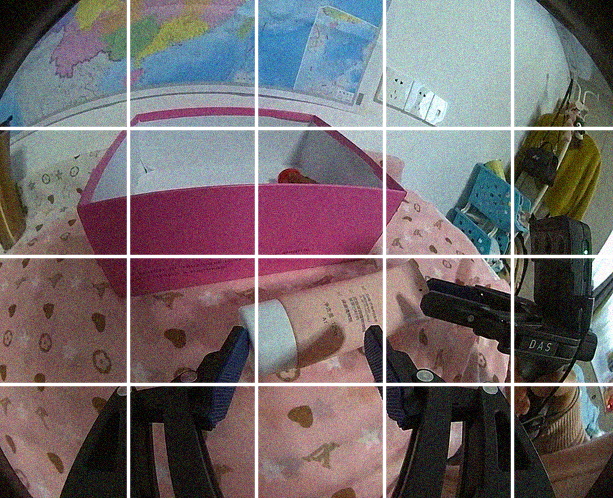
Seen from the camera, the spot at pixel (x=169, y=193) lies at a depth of 0.123 metres.
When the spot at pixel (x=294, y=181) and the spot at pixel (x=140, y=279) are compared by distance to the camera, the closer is the spot at pixel (x=140, y=279).
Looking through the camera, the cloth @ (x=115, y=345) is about 0.137 metres away.
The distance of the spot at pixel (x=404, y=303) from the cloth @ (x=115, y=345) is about 0.234 metres.
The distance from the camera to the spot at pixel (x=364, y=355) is 0.196 metres.
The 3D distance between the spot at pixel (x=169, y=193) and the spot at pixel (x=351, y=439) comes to 0.212 metres.
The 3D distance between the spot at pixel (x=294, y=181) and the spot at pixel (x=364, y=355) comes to 0.237 metres.
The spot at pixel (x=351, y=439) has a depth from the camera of 0.141 metres.
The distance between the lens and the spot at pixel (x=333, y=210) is 0.197 metres.
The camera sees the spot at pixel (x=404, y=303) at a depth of 0.168 metres.
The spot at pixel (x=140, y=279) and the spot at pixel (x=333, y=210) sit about 0.176 metres from each other.
